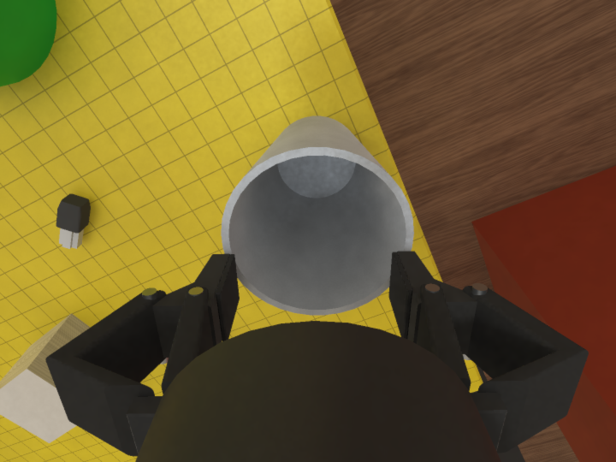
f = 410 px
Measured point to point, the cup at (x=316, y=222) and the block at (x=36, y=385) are 8.5in apart.
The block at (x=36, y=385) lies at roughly 10.5in from the camera.
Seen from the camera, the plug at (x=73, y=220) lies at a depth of 10.0in.
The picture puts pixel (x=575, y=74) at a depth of 40.7in.
